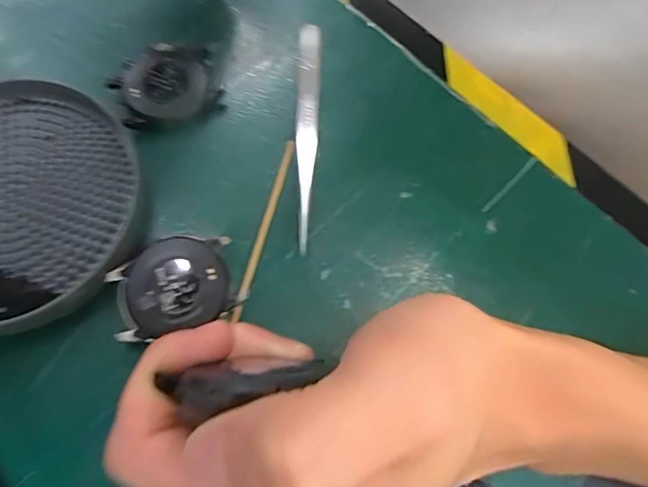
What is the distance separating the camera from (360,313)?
199 millimetres

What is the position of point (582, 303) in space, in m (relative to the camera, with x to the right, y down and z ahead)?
(0.109, 0.025, 0.214)

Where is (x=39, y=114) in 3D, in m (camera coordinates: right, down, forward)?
(-0.135, -0.061, 0.198)

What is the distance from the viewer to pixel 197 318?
17.8cm

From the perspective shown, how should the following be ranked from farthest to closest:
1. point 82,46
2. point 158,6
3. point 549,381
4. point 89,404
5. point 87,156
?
point 158,6 → point 82,46 → point 87,156 → point 89,404 → point 549,381

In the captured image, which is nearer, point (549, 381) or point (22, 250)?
point (549, 381)

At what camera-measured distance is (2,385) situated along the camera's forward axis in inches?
6.60

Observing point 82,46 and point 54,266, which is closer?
point 54,266

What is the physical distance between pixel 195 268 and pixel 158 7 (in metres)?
0.162

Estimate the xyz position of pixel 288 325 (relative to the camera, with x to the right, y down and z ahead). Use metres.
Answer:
(-0.015, 0.034, 0.195)

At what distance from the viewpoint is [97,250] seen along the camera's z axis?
184 mm

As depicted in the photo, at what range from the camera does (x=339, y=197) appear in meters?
0.213

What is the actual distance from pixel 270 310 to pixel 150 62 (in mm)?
136

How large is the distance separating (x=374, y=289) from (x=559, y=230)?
3.65 inches

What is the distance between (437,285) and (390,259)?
0.022 m

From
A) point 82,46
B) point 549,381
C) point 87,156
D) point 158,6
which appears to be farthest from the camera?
point 158,6

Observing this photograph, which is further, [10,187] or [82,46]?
[82,46]

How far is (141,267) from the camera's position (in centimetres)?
18.2

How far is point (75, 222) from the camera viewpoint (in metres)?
0.186

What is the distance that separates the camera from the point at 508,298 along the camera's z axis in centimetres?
21.0

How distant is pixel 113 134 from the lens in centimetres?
20.1

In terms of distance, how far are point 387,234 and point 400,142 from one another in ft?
0.166
